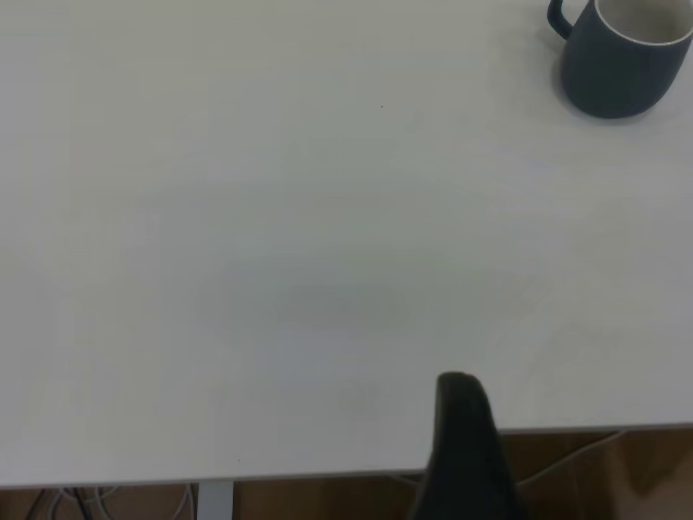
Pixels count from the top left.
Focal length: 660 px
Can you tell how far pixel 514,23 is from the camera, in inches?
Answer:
Around 24.3 inches.
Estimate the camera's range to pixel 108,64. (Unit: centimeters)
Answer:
It's 58.9 centimeters away.
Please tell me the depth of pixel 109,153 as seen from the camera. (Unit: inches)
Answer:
Approximately 21.6 inches.
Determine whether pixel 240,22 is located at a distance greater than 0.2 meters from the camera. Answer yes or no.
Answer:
yes
